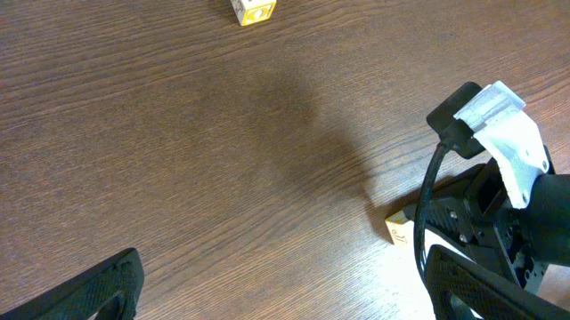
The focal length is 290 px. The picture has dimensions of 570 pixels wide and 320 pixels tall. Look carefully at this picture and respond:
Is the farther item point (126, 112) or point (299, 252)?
point (299, 252)

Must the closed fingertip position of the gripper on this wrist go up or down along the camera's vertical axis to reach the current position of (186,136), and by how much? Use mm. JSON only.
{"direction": "up", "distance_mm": 55}

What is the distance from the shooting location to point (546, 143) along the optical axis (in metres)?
0.373

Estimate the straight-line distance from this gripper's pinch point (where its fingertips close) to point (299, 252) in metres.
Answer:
0.190

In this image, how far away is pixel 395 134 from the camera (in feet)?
1.023

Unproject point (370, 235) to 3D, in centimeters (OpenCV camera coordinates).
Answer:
(8.8, 7.7, 29.8)

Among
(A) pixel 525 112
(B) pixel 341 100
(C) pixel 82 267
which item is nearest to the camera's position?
(C) pixel 82 267

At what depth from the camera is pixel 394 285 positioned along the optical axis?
303 millimetres

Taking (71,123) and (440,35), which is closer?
(71,123)

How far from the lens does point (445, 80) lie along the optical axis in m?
0.334

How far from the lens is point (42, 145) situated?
0.738 feet

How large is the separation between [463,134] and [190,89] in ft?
0.709

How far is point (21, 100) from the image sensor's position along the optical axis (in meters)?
0.223

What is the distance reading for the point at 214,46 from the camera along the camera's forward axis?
0.869 ft

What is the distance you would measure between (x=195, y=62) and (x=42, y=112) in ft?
0.415

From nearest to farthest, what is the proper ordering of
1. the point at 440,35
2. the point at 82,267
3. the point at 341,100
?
1. the point at 82,267
2. the point at 341,100
3. the point at 440,35

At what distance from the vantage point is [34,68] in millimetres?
226

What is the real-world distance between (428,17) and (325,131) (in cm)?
19.1

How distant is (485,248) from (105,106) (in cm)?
30.0

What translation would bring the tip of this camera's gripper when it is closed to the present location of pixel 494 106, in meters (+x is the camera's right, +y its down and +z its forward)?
(0.125, -0.066, 0.075)

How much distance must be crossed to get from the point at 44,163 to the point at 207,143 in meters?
0.125

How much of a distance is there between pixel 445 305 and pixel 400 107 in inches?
10.39

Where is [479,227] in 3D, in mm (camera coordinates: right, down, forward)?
(121, 42, 179)

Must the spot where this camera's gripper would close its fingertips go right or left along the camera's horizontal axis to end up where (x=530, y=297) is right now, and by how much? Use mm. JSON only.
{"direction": "right", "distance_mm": 53}

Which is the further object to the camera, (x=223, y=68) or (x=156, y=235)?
(x=223, y=68)

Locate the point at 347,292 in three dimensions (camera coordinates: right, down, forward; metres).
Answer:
(0.062, 0.132, 0.288)

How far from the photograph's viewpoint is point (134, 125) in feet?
0.799
